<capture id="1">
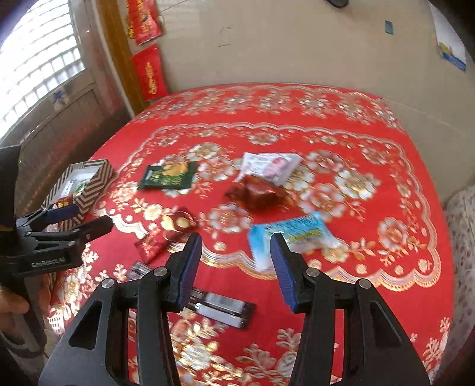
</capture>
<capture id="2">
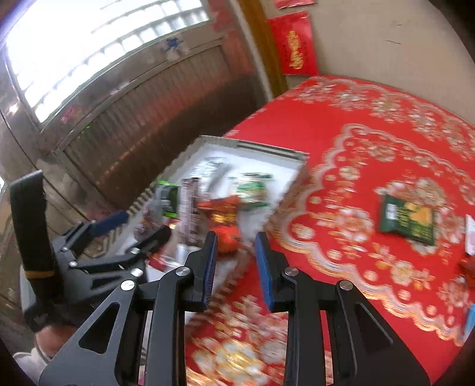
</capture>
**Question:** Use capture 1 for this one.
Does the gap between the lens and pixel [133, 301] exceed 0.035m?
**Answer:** Yes.

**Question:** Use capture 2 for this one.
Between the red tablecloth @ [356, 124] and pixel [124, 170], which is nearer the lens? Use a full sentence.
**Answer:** Of the two, pixel [124, 170] and the red tablecloth @ [356, 124], the one nearest the camera is the red tablecloth @ [356, 124].

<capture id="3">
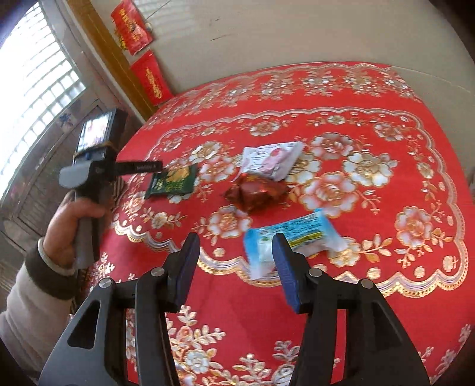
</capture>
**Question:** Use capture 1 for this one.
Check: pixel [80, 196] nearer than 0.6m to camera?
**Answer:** Yes.

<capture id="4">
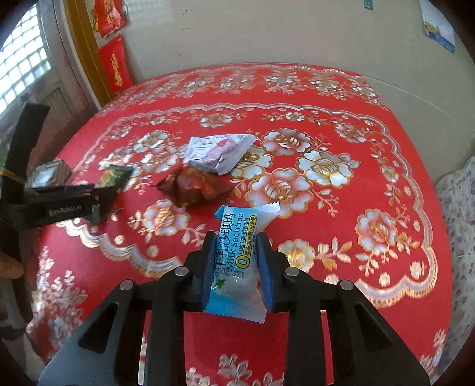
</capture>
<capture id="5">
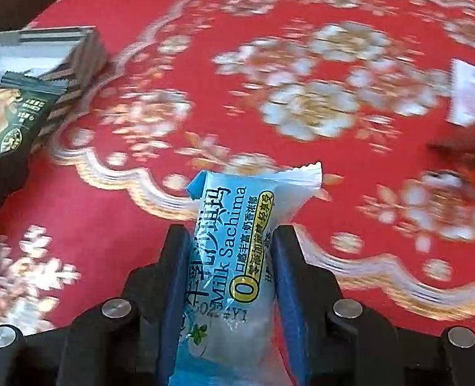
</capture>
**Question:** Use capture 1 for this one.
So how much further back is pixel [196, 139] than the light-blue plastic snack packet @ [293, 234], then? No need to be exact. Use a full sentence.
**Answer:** The depth gap between the light-blue plastic snack packet @ [293, 234] and the farther pixel [196, 139] is 0.19m.

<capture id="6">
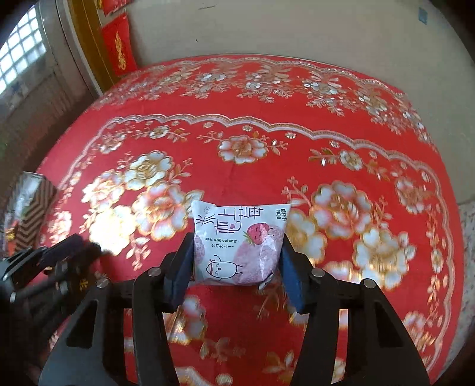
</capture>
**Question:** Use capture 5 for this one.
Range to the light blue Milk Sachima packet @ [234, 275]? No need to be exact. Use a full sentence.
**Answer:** The distance between the lens and the light blue Milk Sachima packet @ [234, 275] is 0.11m.

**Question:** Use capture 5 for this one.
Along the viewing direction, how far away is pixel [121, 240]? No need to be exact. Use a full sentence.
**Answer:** The z-distance from the camera to pixel [121, 240] is 0.21m.

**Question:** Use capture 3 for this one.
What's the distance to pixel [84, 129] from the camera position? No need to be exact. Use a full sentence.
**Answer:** From where the picture was taken, pixel [84, 129] is about 0.19m away.

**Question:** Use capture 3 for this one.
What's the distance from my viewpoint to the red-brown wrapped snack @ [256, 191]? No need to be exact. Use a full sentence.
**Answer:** From the lens, the red-brown wrapped snack @ [256, 191] is about 0.17m away.

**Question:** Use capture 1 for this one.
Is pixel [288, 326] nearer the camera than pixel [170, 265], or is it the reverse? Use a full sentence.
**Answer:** Out of pixel [288, 326] and pixel [170, 265], closest to the camera is pixel [170, 265].

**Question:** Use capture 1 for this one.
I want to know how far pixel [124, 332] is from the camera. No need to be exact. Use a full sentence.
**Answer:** The range from the camera to pixel [124, 332] is 0.05m.

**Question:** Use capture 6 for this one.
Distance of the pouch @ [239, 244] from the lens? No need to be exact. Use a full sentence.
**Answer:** The estimated depth of the pouch @ [239, 244] from the camera is 0.10m.

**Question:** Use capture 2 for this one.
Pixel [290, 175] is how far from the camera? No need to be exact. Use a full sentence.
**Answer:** The depth at pixel [290, 175] is 0.25m.

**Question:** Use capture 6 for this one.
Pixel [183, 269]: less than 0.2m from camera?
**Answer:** Yes.

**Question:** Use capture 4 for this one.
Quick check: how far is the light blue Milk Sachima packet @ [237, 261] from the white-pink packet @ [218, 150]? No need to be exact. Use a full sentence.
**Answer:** The estimated distance from the white-pink packet @ [218, 150] to the light blue Milk Sachima packet @ [237, 261] is 0.12m.

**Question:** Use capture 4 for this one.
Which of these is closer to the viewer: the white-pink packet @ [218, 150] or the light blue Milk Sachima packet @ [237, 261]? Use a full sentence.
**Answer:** From the camera's viewpoint, the closer of the white-pink packet @ [218, 150] and the light blue Milk Sachima packet @ [237, 261] is the light blue Milk Sachima packet.

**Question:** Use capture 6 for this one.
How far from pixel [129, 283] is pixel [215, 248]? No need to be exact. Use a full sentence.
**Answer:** The 3D distance between pixel [215, 248] and pixel [129, 283] comes to 0.05m.

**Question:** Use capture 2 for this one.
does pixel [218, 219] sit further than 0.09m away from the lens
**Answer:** Yes.

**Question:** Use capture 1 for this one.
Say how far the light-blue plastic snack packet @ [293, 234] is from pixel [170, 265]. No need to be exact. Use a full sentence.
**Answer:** Going straight from the light-blue plastic snack packet @ [293, 234] to pixel [170, 265] covers 0.11m.

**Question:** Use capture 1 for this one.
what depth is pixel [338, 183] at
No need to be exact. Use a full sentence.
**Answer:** The distance from the camera to pixel [338, 183] is 0.21m.

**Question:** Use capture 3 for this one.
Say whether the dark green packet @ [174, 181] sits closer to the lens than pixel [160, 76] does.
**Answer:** Yes.

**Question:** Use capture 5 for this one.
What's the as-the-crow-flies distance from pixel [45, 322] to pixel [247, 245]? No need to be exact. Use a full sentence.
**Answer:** Pixel [45, 322] and pixel [247, 245] are 0.14m apart.

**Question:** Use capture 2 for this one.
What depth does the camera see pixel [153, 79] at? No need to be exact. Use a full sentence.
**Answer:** Pixel [153, 79] appears at a camera distance of 0.41m.

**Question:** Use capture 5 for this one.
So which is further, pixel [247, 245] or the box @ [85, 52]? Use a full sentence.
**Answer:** Of pixel [247, 245] and the box @ [85, 52], the one sitting further away is the box @ [85, 52].

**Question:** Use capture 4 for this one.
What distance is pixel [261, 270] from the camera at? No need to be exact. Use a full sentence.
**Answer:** Measured from the camera, pixel [261, 270] is 0.09m away.

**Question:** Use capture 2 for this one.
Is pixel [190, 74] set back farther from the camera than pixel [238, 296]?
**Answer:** Yes.

